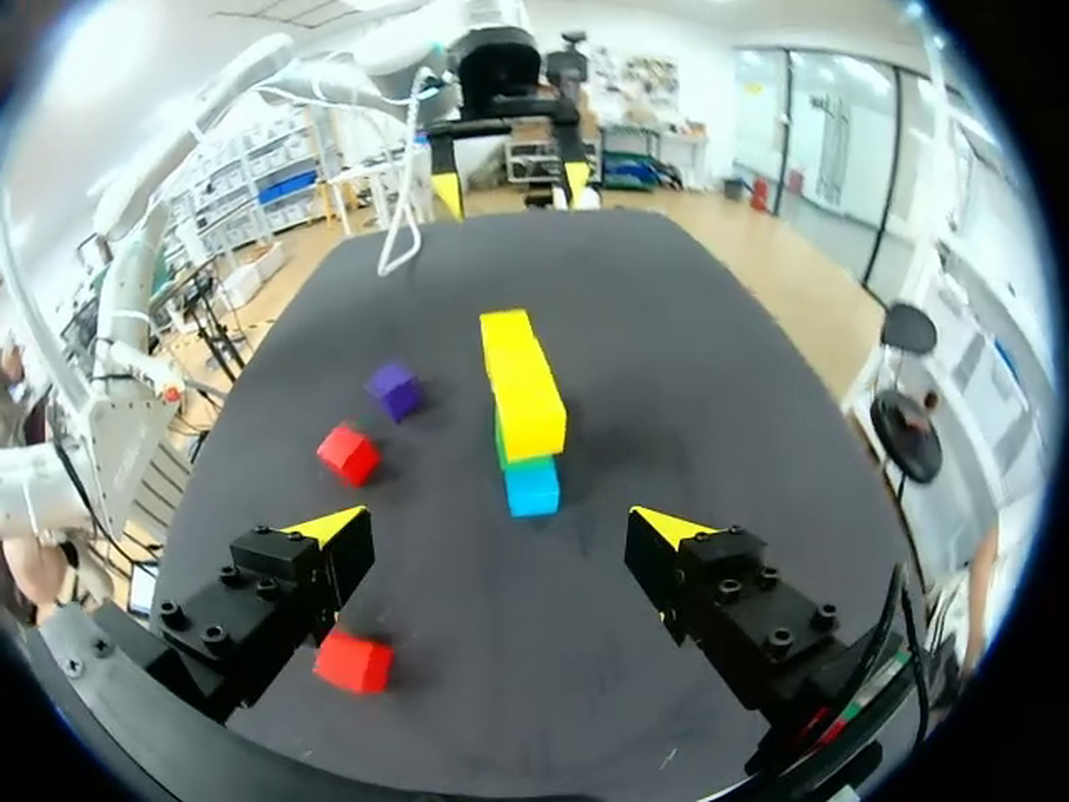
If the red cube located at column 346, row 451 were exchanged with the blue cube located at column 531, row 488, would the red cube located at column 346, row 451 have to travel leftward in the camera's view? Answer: no
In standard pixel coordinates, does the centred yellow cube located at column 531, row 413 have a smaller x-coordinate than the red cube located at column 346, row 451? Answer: no
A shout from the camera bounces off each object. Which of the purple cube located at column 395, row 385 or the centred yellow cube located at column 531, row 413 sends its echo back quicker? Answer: the centred yellow cube
